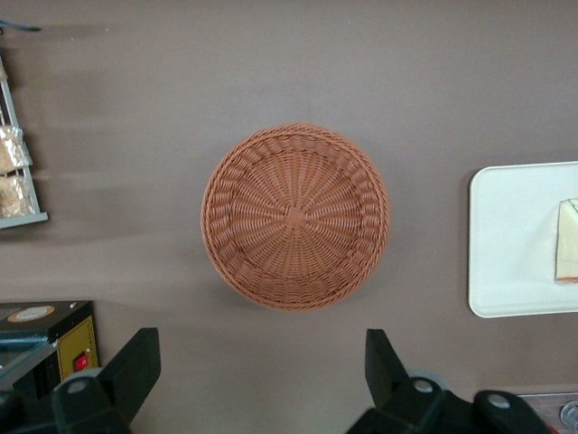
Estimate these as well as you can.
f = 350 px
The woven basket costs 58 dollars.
**depth from camera for the basket at (294, 217)**
0.580 metres

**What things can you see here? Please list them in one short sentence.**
I can see a round woven basket, a white tray with a pale wedge-shaped item on it, a black and yellow appliance, a rack holding wrapped items, and black gripper fingers.

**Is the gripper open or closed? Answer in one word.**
Open

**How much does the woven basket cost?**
The woven basket costs 58 dollars.

**What's the camera's distance to point (81, 218)?**
0.593 metres

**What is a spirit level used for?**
A spirit level is used to check whether a surface is perfectly horizontal or vertical.

**How far away from the viewer does the black box at (45, 334) sit?**
0.496 metres

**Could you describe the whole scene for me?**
The camera looks down at a plain grey-brown surface with a round woven basket in the middle. A white tray sits off to the right, while a rack of wrapped items and a black and yellow appliance with a red switch are on the left. Two black gripper fingers reach in from the bottom edge.

